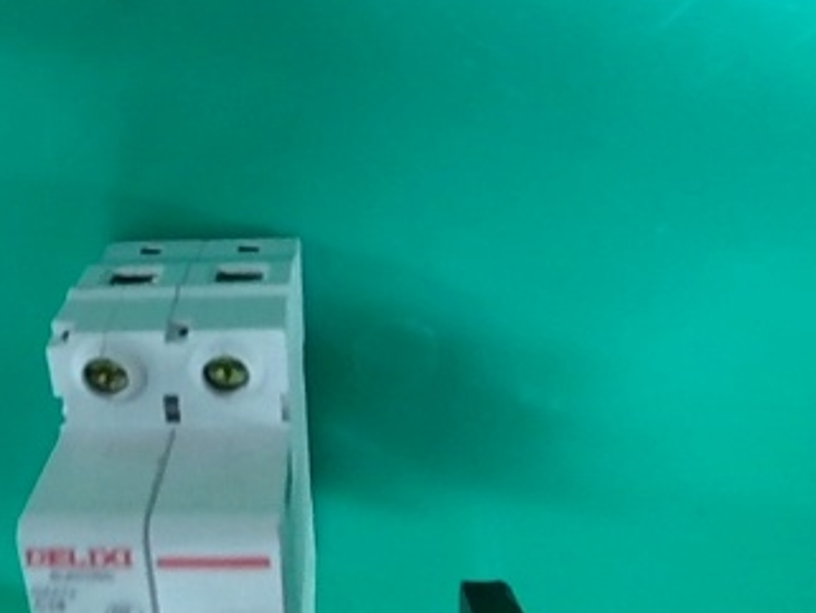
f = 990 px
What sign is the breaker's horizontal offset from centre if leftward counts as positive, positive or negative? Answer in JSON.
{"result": "positive"}

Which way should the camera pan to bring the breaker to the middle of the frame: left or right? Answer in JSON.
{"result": "left"}

